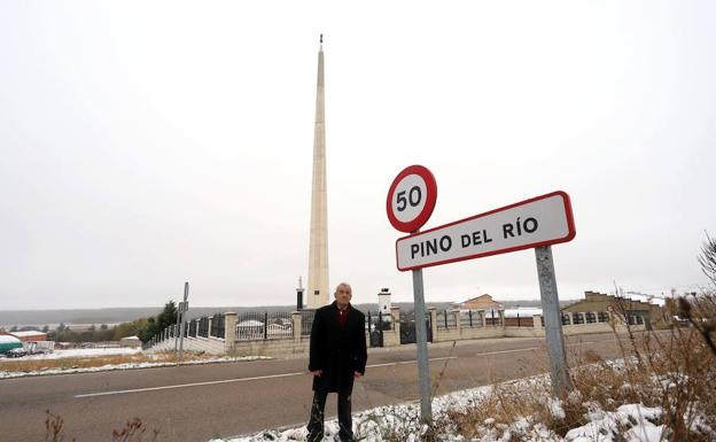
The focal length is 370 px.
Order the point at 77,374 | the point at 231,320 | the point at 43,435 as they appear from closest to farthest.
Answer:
the point at 43,435 → the point at 77,374 → the point at 231,320

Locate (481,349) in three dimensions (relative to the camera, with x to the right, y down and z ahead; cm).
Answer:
(540, 562, 1611)

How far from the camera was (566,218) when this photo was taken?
107 inches

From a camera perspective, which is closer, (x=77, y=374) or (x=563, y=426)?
(x=563, y=426)

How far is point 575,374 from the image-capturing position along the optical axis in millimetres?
3510

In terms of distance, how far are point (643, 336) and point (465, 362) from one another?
926 centimetres

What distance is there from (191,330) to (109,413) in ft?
73.1

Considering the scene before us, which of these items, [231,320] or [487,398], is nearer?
[487,398]

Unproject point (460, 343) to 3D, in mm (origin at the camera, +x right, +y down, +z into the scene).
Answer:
(5680, 6791, 20359)

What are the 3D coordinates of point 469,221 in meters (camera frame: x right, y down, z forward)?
(1.06, 0.00, 3.47)

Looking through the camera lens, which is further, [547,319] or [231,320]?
[231,320]

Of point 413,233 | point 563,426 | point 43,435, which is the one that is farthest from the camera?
point 43,435

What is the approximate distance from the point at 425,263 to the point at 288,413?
12.0 feet

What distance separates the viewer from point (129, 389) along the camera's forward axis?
7820mm

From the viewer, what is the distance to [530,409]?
3.24 metres

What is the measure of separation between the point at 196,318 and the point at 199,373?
16418mm

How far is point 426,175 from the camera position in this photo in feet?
13.1

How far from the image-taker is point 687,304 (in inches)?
55.4

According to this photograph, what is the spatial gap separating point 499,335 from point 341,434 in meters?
25.4

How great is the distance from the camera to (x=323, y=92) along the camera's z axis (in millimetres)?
32188

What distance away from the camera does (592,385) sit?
3223 mm

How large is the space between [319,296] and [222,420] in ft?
69.7

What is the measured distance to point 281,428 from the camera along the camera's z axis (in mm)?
4609
